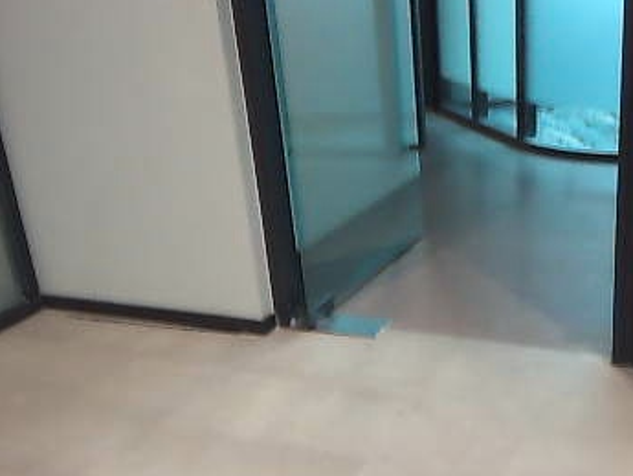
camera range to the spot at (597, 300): 2.69 m
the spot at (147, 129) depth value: 2.66 m
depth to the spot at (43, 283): 3.15 m
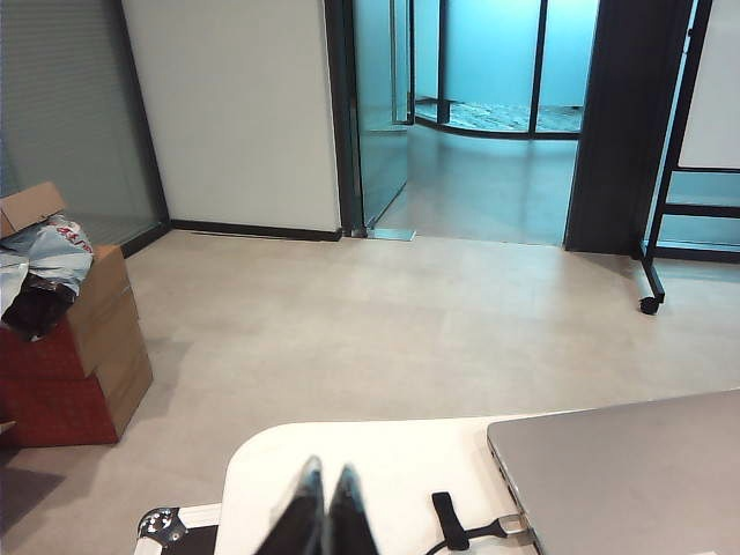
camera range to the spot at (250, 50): 2.31 m
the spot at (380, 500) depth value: 0.38 m
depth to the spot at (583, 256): 2.36 m
